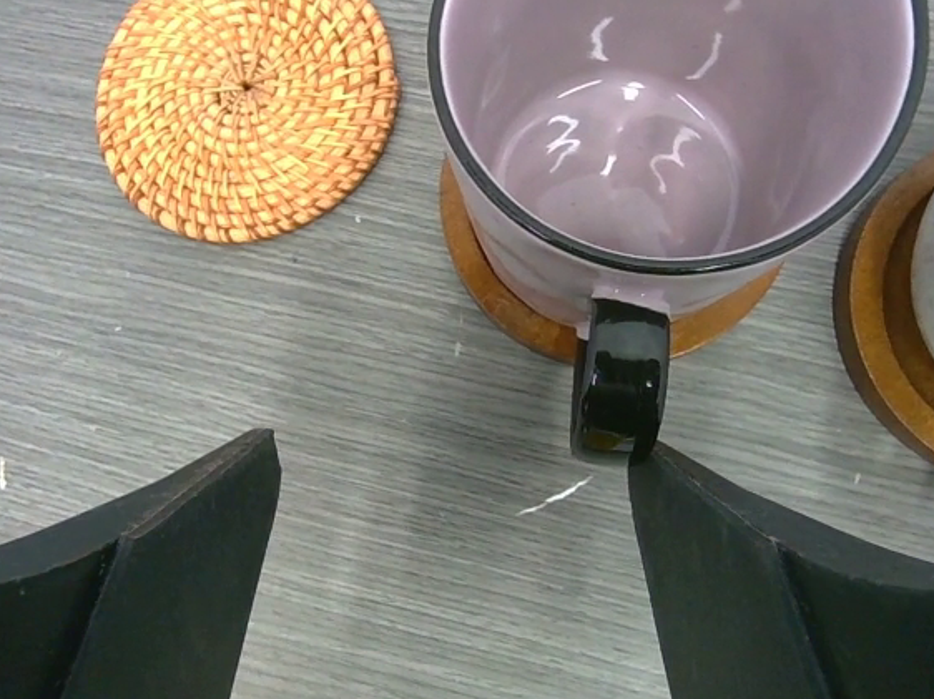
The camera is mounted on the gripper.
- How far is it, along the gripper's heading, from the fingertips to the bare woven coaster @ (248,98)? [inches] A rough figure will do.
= 5
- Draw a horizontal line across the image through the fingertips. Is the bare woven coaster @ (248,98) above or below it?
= above
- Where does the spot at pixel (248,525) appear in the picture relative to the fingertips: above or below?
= below
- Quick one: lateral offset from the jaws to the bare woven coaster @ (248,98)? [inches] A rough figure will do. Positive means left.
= 3
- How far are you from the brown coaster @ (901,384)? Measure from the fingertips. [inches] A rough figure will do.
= 5
